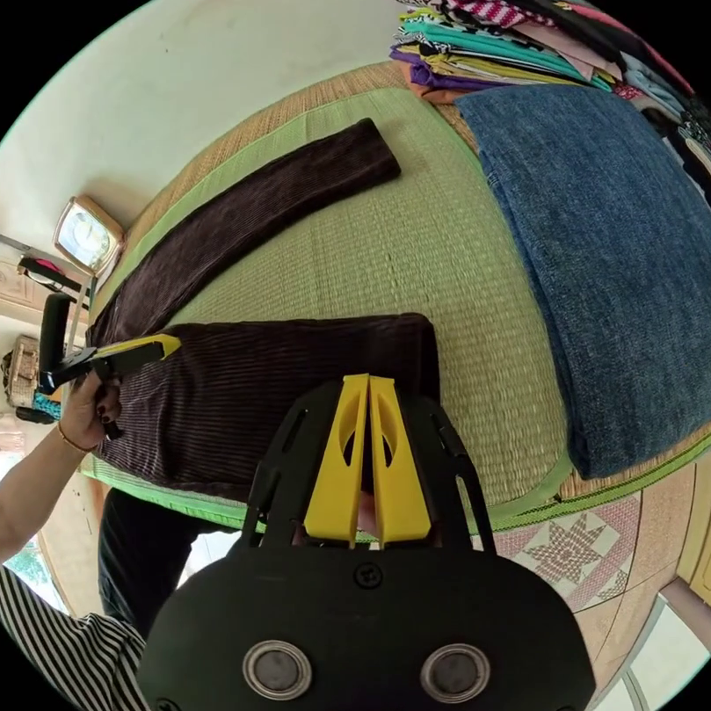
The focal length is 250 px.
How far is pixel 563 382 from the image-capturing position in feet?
0.418

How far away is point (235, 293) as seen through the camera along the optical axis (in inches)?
10.74

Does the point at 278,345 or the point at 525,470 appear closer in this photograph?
the point at 525,470

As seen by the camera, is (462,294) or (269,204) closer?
(462,294)

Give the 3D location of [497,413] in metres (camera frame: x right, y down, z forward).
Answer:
(0.097, 0.037, 0.147)

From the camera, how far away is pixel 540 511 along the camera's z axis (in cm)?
11.7

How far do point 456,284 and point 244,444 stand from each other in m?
0.227

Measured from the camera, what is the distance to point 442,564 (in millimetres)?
40

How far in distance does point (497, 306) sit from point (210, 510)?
35.0 centimetres

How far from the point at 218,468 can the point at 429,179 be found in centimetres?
36.3

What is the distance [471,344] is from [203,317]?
0.312 meters

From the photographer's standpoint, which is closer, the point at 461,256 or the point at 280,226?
the point at 461,256

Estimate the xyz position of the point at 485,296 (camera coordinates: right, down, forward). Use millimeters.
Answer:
(97, -47, 169)

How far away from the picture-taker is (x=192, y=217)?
38.3cm

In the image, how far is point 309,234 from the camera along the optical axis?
249mm

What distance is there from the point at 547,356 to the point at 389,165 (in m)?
0.246

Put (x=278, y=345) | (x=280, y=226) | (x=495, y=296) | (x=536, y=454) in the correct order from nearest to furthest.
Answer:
(x=536, y=454) → (x=495, y=296) → (x=278, y=345) → (x=280, y=226)

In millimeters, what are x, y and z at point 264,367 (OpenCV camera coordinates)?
(-82, 10, 213)

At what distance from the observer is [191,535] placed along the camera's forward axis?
1.409ft

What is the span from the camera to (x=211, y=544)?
80.9cm

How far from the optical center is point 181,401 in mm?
254

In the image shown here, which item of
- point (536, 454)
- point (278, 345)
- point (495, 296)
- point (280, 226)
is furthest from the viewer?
point (280, 226)

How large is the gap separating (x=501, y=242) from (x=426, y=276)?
0.238 feet
